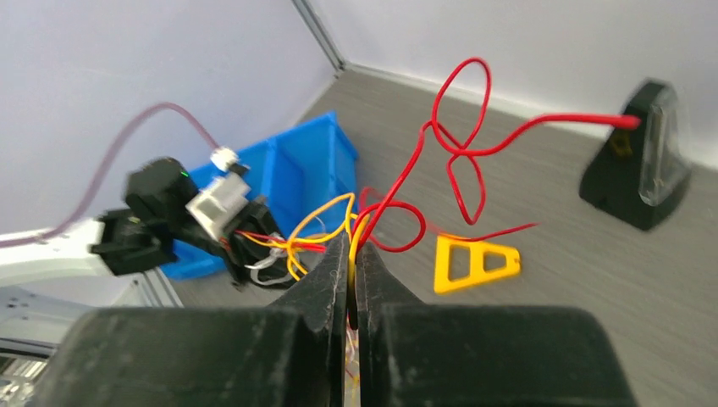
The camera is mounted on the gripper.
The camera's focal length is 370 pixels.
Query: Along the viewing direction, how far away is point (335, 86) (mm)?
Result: Around 978 mm.
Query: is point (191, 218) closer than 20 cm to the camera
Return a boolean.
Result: False
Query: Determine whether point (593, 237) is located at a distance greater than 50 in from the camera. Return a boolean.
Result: False
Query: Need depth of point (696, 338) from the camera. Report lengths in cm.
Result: Around 41.5 cm.
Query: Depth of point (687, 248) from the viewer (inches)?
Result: Around 18.1 in.
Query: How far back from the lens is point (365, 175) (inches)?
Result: Around 30.3 in.
